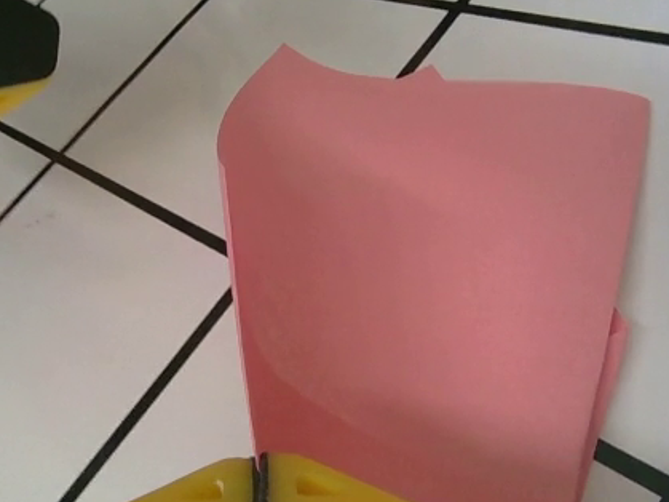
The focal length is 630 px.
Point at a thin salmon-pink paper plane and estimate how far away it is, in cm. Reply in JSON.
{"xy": [428, 226], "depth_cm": 14.7}
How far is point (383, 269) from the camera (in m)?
0.145
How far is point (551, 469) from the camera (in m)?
0.111
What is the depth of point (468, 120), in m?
0.160
